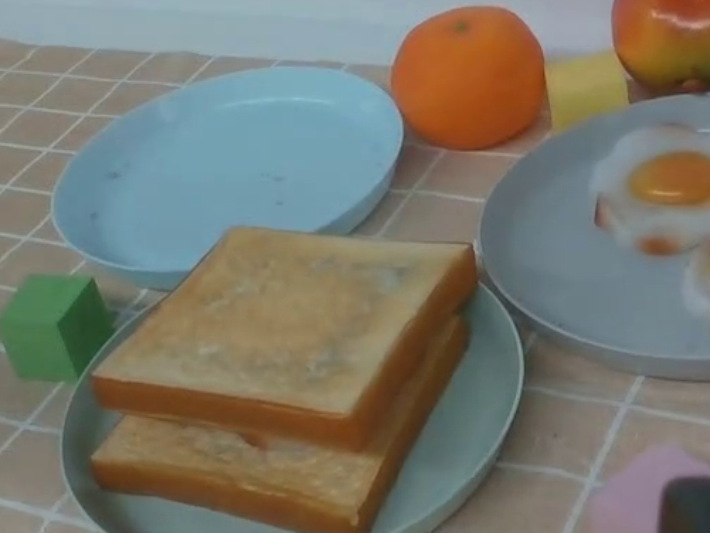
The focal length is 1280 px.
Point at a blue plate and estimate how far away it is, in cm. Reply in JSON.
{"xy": [264, 149], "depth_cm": 69.6}
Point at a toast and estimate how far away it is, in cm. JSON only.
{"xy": [277, 350], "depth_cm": 48.1}
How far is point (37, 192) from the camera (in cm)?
72.4
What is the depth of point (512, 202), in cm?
58.5
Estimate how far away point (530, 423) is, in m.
0.488
